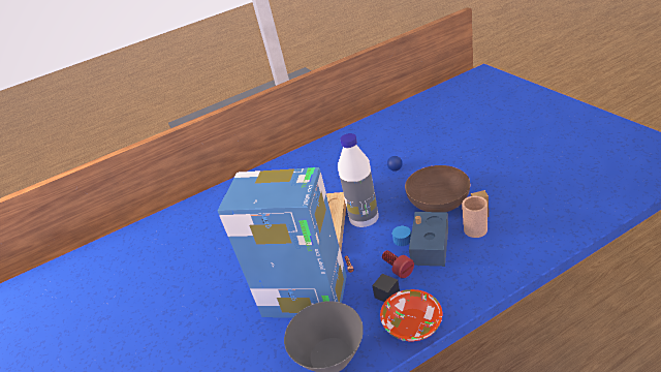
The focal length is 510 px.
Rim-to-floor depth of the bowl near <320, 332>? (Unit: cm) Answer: 5.7cm
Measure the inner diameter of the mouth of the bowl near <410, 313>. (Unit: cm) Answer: 9.0cm
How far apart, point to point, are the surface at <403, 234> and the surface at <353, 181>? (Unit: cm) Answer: 13.7cm
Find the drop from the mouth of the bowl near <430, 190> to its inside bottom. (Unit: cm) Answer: 4.2cm
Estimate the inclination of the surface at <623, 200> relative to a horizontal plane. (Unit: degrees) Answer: 0 deg
